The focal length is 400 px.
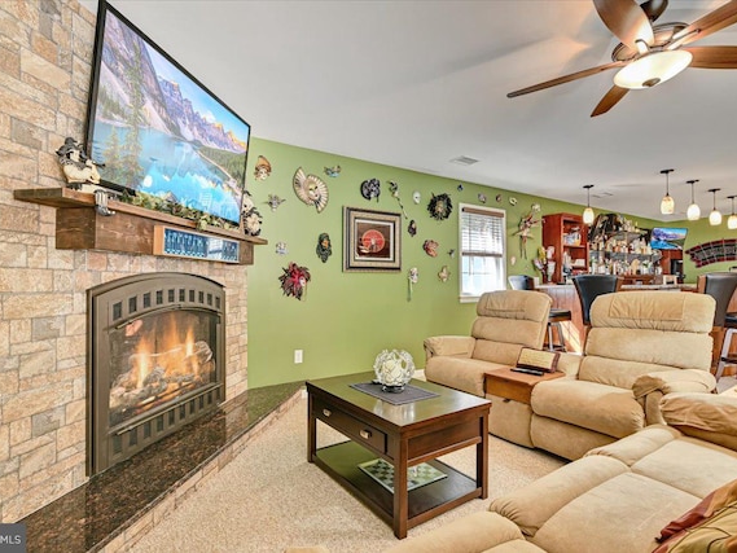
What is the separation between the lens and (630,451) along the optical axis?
67.2 inches

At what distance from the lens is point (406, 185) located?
4948 mm

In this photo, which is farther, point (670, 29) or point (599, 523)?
point (670, 29)

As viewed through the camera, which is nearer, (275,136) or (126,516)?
(126,516)

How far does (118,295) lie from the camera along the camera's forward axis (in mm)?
2082

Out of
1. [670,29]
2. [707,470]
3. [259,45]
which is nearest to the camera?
[707,470]

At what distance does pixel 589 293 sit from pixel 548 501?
11.7 ft

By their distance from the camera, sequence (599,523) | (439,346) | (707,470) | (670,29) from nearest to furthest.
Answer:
1. (599,523)
2. (707,470)
3. (670,29)
4. (439,346)

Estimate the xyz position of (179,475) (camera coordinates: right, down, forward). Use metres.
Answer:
(-0.98, 1.03, 2.01)

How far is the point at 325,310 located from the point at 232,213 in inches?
59.8

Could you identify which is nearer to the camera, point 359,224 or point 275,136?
point 275,136

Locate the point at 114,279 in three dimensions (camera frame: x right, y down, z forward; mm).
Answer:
(-1371, 14, 2092)

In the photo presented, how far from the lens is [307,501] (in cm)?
214

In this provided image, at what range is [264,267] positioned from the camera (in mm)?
3846

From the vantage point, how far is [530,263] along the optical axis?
6443 millimetres

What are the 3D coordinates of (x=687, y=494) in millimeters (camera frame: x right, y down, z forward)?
(1050, 719, 1369)

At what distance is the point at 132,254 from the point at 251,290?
1611 mm

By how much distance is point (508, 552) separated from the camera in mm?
1073

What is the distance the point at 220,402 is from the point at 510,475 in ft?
7.01

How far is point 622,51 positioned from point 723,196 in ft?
20.7

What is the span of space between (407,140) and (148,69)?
2383mm

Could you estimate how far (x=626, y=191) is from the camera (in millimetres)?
6291

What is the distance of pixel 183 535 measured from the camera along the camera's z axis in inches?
71.4
